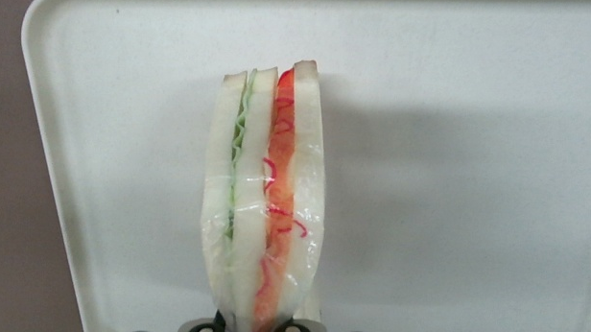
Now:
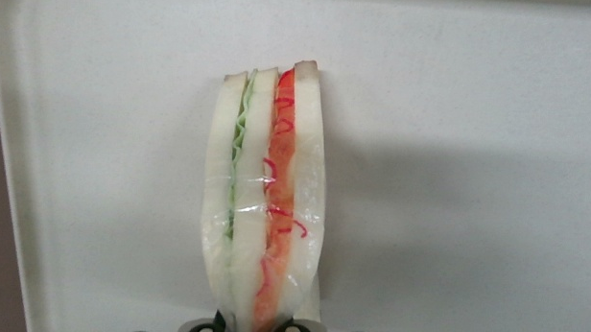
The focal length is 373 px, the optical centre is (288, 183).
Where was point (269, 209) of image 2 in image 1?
moved
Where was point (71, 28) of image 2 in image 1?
[99, 49]
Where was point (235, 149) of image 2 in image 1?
moved
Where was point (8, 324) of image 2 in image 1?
[61, 315]
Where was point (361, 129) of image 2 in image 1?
[367, 122]
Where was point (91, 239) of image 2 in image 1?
[131, 236]
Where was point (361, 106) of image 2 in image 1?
[366, 103]
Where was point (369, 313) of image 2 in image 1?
[382, 281]
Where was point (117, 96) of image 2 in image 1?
[145, 107]
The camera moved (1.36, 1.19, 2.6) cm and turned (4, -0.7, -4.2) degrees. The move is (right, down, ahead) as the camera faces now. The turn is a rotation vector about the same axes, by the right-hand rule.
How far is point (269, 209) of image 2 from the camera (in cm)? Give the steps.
In image 1: it moved, so can't triangulate
Estimated depth ~ 13.5 cm
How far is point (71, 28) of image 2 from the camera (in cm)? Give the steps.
In image 1: (99, 49)
Lens distortion: small
With the camera's turn undone = (99, 49) rotated by (-4, 0.7, 4.2) degrees = (118, 66)
Disparity in x = 118 - 71 = 47 px
Pixels from centre = 118 - 288 = -170 px
Depth = (focal length * move right - pixels from centre * move ahead) / disparity = (373 * 1.36 - (-170) * 2.6) / 47 = (507.28 - (-442)) / 47 = 949.28 / 47 = 20.2 cm
